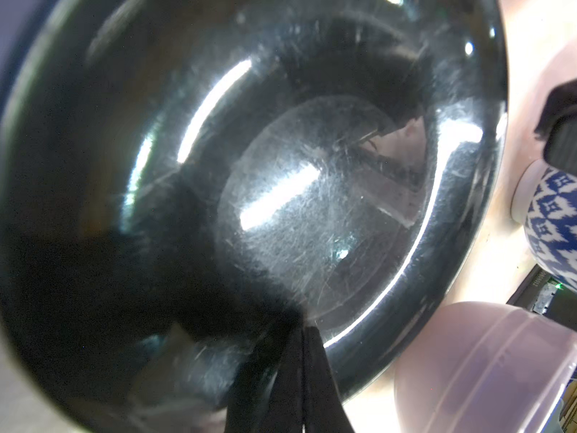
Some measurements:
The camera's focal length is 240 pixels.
Is the spot at (362, 211) out past 20 centimeters from the camera? True or false?

false

Between the spot at (380, 411) and the spot at (279, 117), how far is it (centimetres)? Number only.

21.5

depth check: the spot at (445, 65) vs the spot at (380, 411), which is farther

spot at (380, 411)

So which is further, the spot at (554, 52) or the spot at (253, 190)?

spot at (554, 52)

How far back from the lens is the spot at (279, 117) (centimetres)? Number only.

7.1

